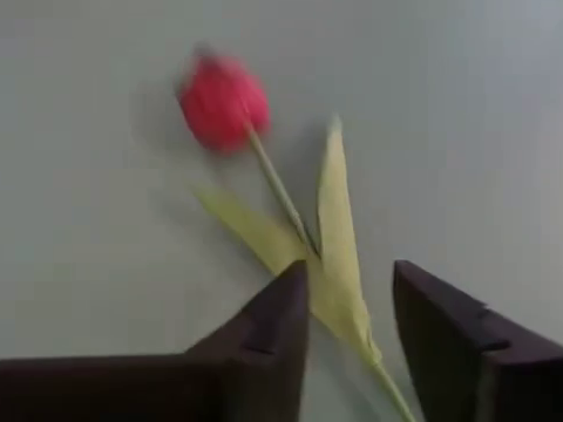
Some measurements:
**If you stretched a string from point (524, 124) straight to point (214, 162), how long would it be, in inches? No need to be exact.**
About 6 in

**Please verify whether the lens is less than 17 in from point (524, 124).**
Yep

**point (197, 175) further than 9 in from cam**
Nope

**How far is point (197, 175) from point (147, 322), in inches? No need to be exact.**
About 3 in

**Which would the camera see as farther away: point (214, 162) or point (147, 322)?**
Point (214, 162)

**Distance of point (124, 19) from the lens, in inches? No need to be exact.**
About 9 in

